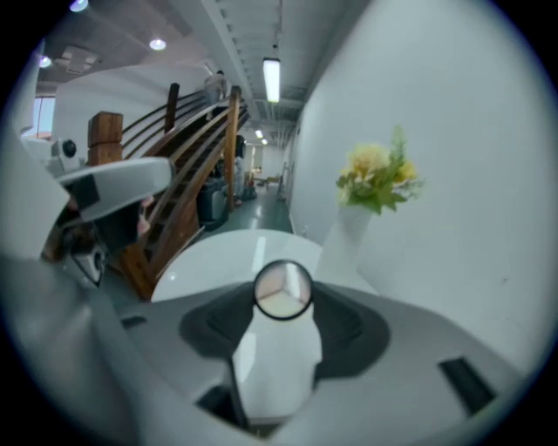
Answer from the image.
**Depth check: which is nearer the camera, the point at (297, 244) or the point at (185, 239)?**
The point at (297, 244) sits closer.

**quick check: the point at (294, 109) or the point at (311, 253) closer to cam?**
The closer one is the point at (311, 253).

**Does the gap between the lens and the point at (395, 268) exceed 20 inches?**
no

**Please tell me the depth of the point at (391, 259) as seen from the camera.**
About 12.6 inches from the camera.

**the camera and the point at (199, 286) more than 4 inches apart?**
yes

